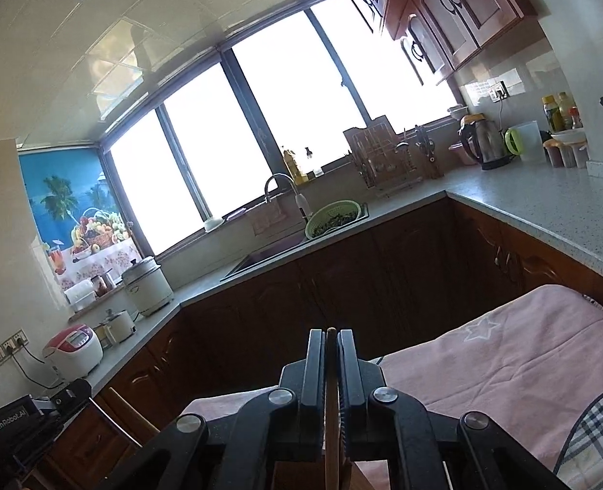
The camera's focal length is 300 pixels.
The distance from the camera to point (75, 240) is 1.66 metres.
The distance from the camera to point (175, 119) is 2.03 metres.
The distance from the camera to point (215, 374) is 1.52 metres.
